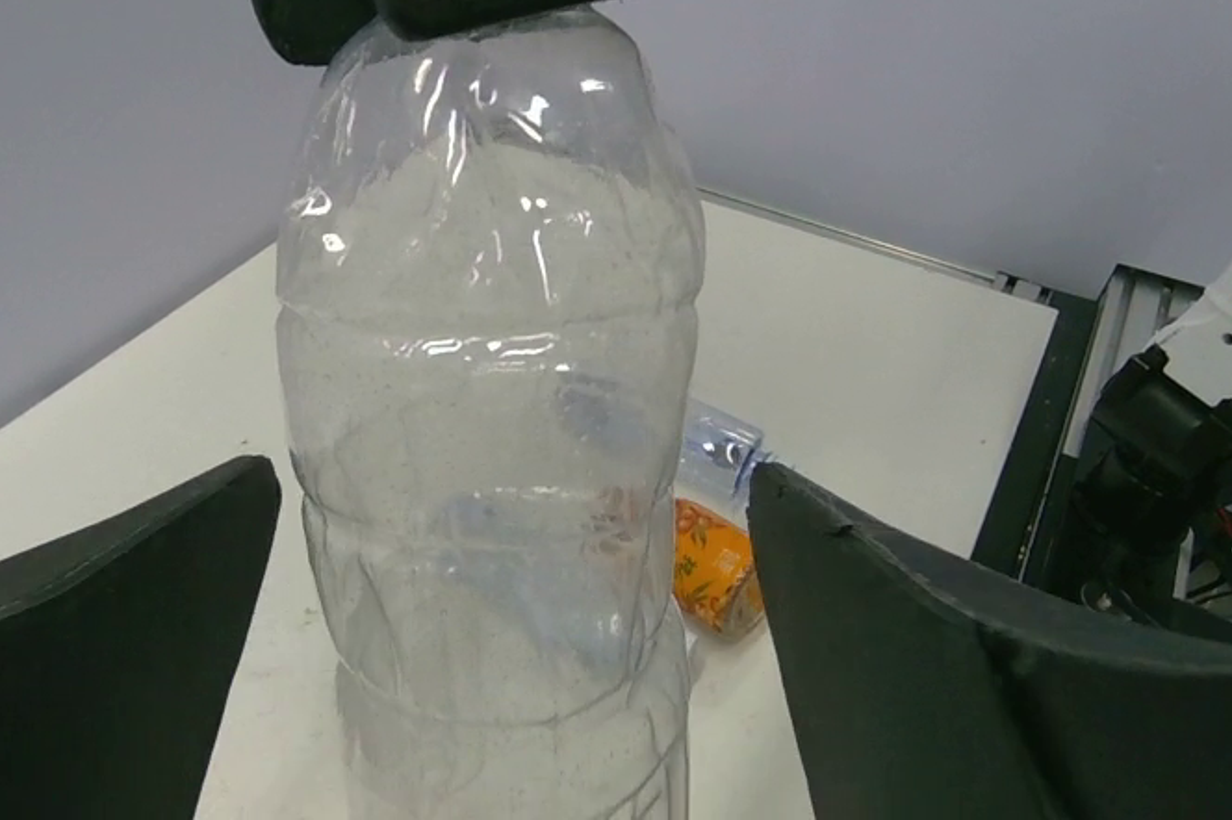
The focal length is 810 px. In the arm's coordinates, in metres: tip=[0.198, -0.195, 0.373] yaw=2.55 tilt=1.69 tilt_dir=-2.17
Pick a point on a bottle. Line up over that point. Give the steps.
Bottle: pixel (485, 162)
Spot straight below the gripper: (509, 475)
Gap right in the image ≈ 0.001 m
Gap up in the image ≈ -0.005 m, ignoring height (the point only appears above the landing spot because of the viewpoint)
Image right, in the arm's axes = (cos(yaw), sin(yaw)) = (cos(2.55), sin(2.55)) = (-0.830, 0.558)
Image up, in the arm's axes = (-sin(yaw), cos(yaw)) = (-0.558, -0.830)
Move = gap right × image right + gap up × image up = 0.001 × (-0.830, 0.558) + (-0.005) × (-0.558, -0.830) = (0.002, 0.005) m
Goal = tip + move = (0.198, -0.195) + (0.002, 0.005) = (0.200, -0.190) m
Distance to move = √(0.002² + 0.005²) = 0.005 m
Already lined up (within 0.02 m)? 0.005 < 0.02, so yes
